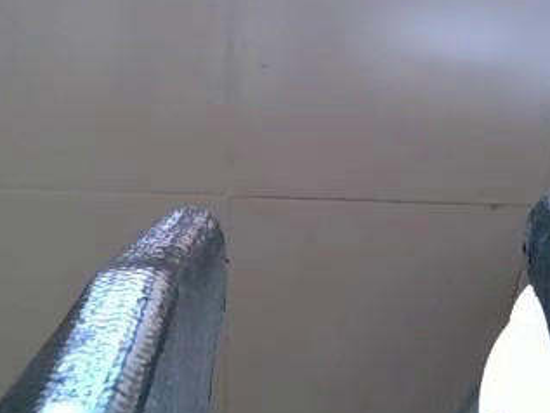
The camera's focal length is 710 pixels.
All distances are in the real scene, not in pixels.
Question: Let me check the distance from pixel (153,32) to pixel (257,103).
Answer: 6.8 cm

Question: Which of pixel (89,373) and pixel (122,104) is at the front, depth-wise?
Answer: pixel (89,373)

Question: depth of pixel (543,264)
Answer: 9.7 cm

